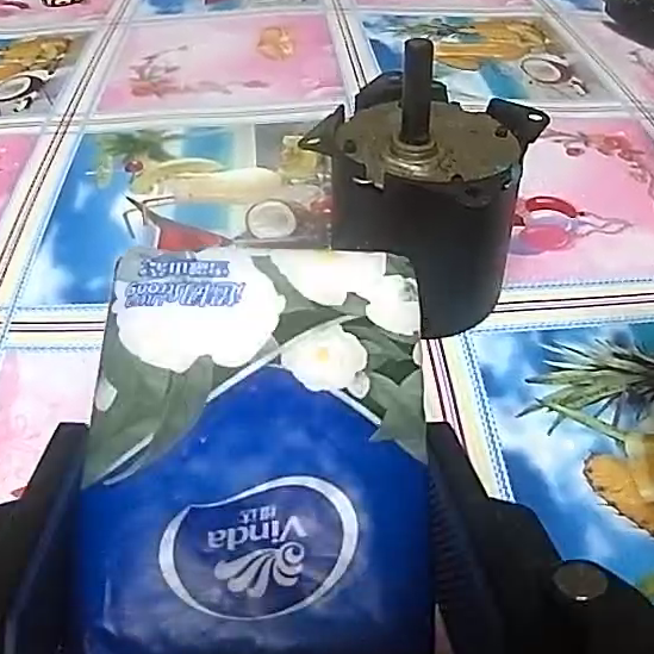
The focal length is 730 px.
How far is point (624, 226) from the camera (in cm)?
26.6
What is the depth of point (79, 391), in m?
0.217
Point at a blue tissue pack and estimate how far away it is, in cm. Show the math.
Location: (253, 505)
Endpoints: (86, 466), (426, 477)
Size in the image = sqrt((426 - 86)**2 + (477 - 466)**2) = 340 px
Real size ~ 5.0 cm
Distance from the camera = focal length * real size / size in the image = 730 * 5.0 / 340 = 10.7 cm
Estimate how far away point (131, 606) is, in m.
0.089
